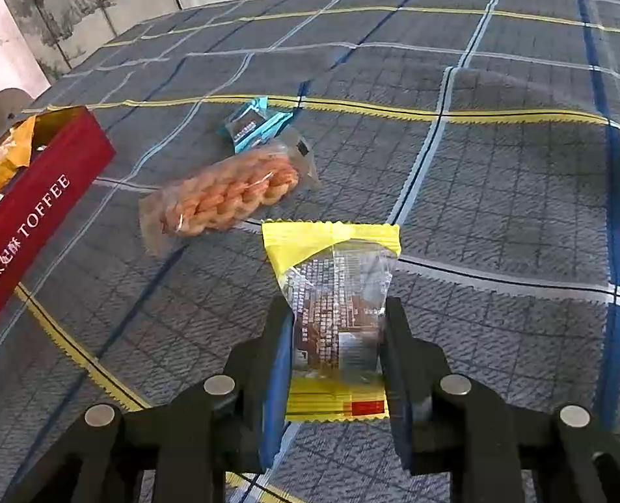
What distance is there between the point at (178, 138) and the small blue packet @ (254, 127)?
The actual distance between the point at (178, 138) and the small blue packet @ (254, 127) is close to 9.1 centimetres.
Looking at this photo, would you say the small blue packet @ (254, 127) is nearer to the camera than the point at (307, 86)? Return a boolean.
True
Could you figure out which of the red TOFFEE box @ (13, 247) and the point at (178, 138) is farther away?
From the camera's viewpoint, the farther of the red TOFFEE box @ (13, 247) and the point at (178, 138) is the point at (178, 138).
Could you estimate how far the point at (318, 78) is from the camera?
The point at (318, 78) has a depth from the camera of 29.8 centimetres.
